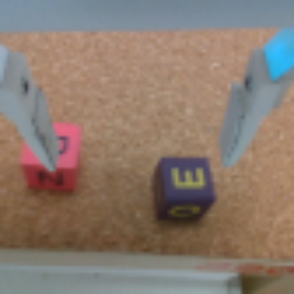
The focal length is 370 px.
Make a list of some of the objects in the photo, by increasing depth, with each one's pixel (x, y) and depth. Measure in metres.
1. purple letter cube: [183, 187]; 0.242 m
2. pink letter cube: [64, 176]; 0.246 m

